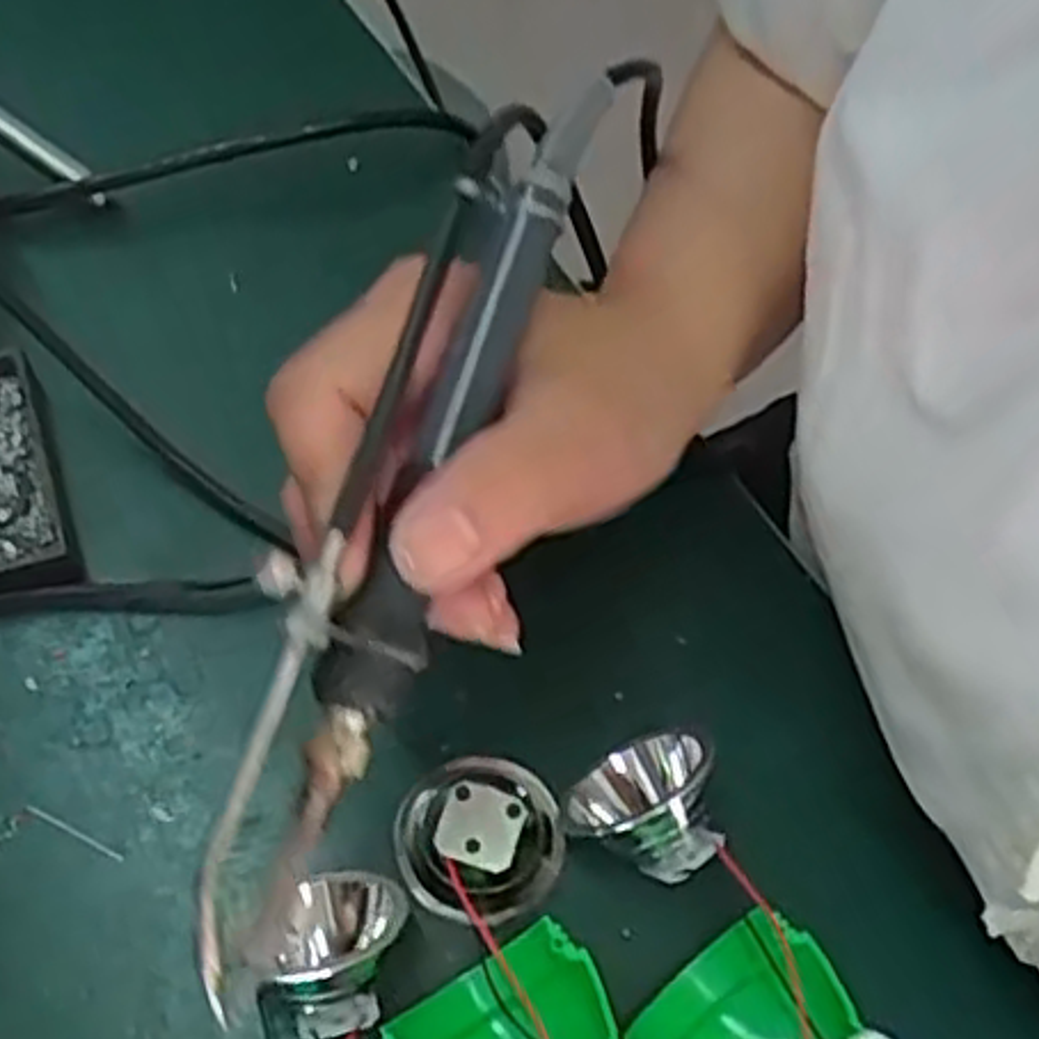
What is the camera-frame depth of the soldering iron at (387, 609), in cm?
26.3
